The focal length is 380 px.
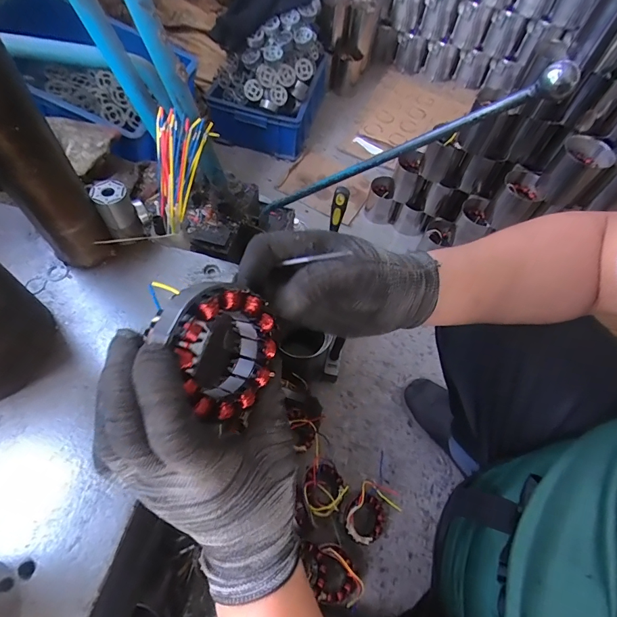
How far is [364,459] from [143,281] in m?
0.572

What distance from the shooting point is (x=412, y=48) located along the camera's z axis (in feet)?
5.054

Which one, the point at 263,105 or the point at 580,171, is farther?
the point at 263,105

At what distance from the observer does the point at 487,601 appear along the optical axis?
33.1 centimetres

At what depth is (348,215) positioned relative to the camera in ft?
3.759

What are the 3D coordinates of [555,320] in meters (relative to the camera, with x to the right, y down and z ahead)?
(0.259, 0.012, 0.402)

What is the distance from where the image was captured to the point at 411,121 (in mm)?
1355

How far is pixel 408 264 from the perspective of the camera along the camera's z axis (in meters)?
0.302

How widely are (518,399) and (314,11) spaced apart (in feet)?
3.766

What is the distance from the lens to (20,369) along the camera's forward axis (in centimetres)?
38.1

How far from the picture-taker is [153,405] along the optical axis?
189 mm

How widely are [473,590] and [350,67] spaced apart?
1.541 meters

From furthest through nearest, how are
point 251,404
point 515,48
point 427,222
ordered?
point 515,48, point 427,222, point 251,404

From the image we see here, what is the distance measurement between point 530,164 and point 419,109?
2.250ft

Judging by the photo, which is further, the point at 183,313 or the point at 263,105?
the point at 263,105

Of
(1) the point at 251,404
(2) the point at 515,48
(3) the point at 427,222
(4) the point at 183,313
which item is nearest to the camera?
(4) the point at 183,313

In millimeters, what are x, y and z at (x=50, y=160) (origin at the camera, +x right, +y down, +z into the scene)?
(-242, -139, 361)

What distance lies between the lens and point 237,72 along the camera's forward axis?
109.7cm

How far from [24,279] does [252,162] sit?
852mm

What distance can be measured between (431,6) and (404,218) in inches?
38.33

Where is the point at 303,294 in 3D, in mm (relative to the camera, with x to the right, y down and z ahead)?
(-4, -10, 266)

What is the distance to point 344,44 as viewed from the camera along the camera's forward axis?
56.71 inches

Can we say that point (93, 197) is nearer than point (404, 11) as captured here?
Yes
